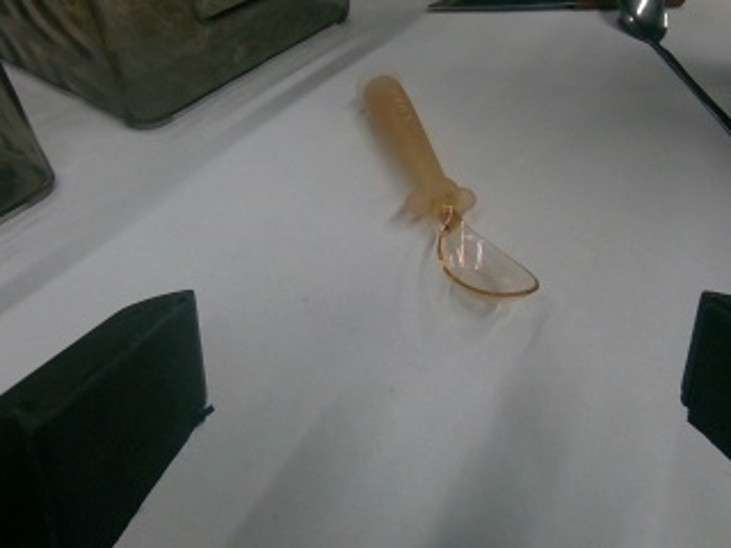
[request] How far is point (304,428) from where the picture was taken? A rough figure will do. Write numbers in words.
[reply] One hundred thirty-one millimetres.
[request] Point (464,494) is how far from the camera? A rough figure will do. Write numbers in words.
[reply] One hundred twenty-three millimetres.
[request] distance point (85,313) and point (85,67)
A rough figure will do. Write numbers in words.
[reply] One hundred four millimetres.
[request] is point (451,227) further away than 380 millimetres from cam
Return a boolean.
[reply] False
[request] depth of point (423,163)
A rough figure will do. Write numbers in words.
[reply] One hundred ninety-four millimetres.
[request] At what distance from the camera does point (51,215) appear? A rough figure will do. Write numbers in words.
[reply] One hundred seventy-two millimetres.
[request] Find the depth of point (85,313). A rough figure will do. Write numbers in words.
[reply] One hundred forty-eight millimetres.
